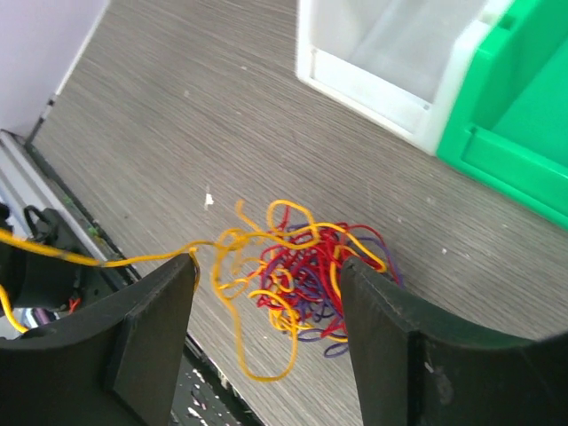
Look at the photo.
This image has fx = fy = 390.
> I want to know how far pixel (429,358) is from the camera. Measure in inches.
2.6 inches.
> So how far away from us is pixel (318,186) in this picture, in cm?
29.6 centimeters.
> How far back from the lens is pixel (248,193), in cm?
32.4 centimeters.
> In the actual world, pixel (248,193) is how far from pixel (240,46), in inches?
5.9 inches.
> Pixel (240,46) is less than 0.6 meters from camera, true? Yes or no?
Yes.
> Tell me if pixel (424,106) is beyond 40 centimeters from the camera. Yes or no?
No.
